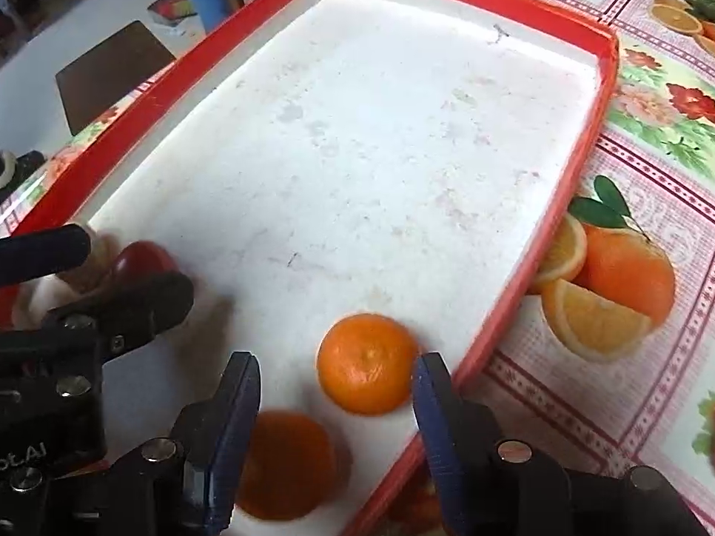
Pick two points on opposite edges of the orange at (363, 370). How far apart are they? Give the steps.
Physical span ≈ 3.1 cm
Edge pixels: (354, 412), (376, 315)
Span in the image = √((376 − 354)² + (412 − 315)²) = 99 px
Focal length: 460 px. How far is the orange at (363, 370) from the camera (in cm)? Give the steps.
Depth = focal length × physical span / span in the image = 460 × 3.1 / 99 = 14.4 cm
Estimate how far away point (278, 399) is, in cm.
15.4
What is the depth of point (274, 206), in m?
0.198
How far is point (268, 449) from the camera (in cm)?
11.8
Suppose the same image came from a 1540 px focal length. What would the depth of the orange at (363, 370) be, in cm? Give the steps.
Depth = focal length × physical span / span in the image = 1540 × 3.1 / 99 = 48.2 cm
